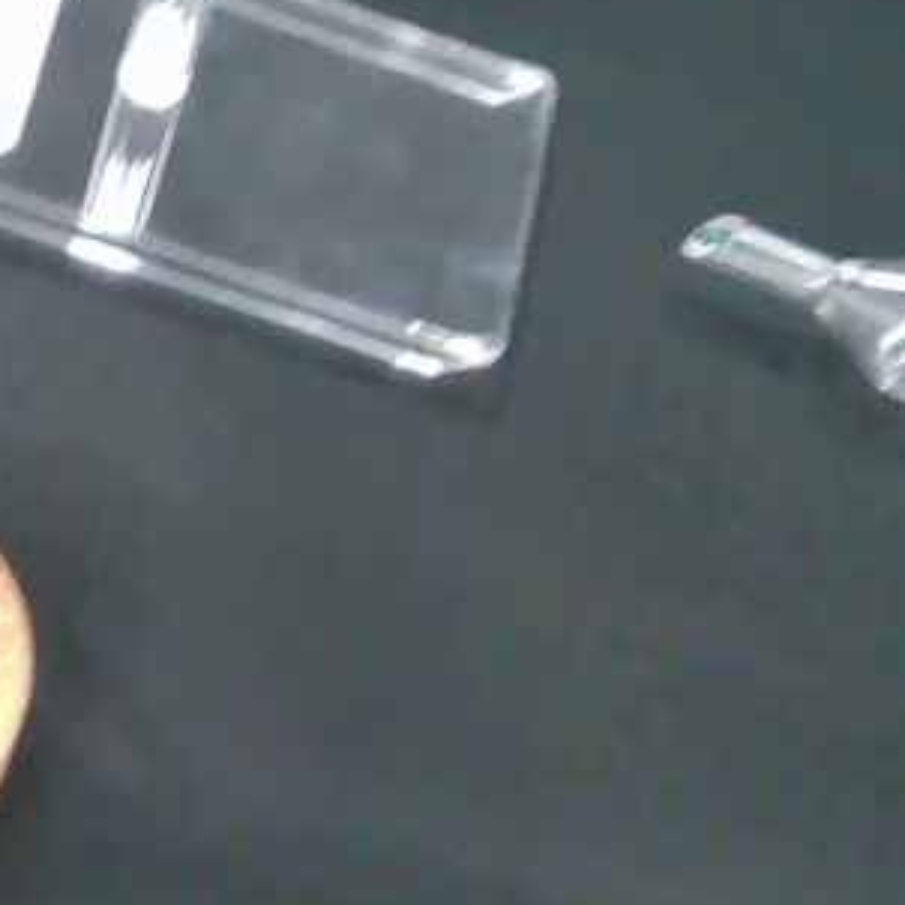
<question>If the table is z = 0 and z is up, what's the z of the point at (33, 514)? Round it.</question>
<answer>Around 0 cm.</answer>
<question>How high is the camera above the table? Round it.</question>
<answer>Around 34 cm.</answer>
